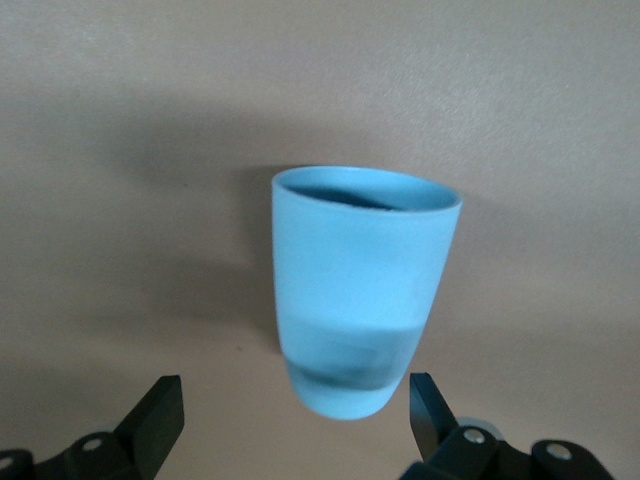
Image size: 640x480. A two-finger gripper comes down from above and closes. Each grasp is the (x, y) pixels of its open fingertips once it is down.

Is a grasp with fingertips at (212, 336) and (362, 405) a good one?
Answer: No

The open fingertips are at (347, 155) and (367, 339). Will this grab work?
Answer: No

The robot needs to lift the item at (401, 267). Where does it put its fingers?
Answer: [[258, 283], [443, 309]]

